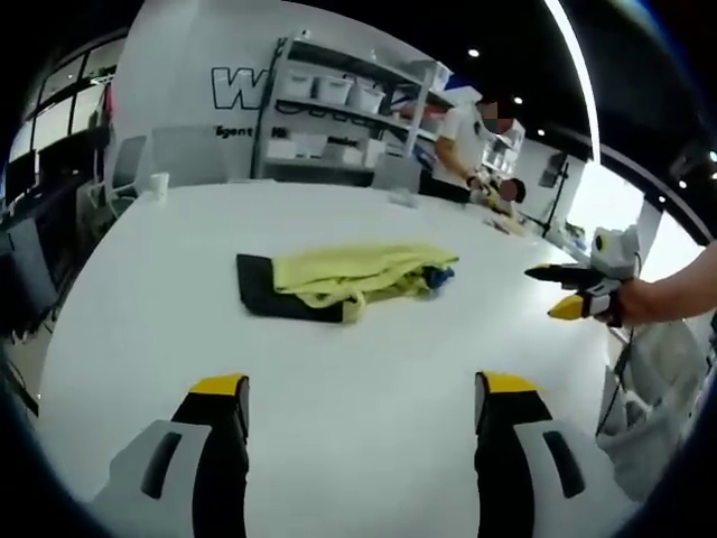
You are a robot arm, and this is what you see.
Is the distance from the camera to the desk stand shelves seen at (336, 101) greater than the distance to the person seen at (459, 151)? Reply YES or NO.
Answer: YES
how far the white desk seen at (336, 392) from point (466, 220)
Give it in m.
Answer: 1.056 metres
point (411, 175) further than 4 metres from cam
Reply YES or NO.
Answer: NO
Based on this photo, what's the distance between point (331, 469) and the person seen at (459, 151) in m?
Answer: 1.585 metres
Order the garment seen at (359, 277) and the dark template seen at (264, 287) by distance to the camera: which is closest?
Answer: the dark template
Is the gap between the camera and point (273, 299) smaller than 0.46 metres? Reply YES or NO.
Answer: YES
